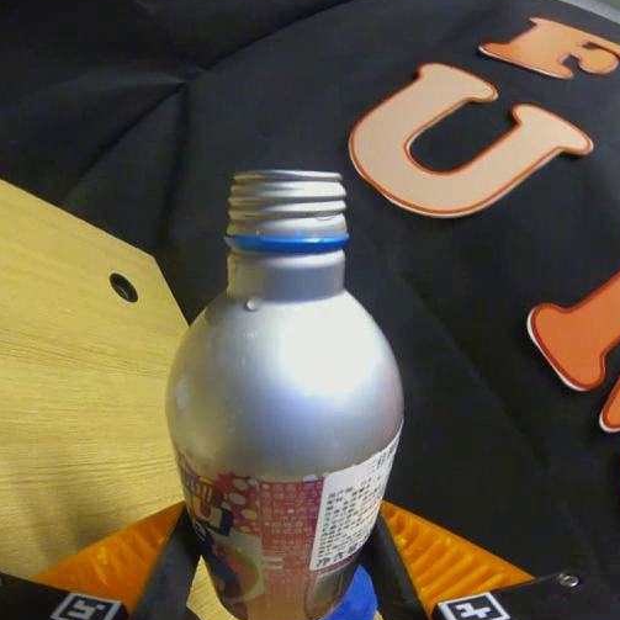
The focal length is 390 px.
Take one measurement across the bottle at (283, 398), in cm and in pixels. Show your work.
Actual size ≈ 5.4 cm
Edges: (169, 424), (399, 372)
Apparent size = √((399 − 169)² + (424 − 372)²) = 236 px
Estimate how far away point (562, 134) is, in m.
0.349
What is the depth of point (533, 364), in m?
0.354
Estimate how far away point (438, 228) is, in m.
0.422
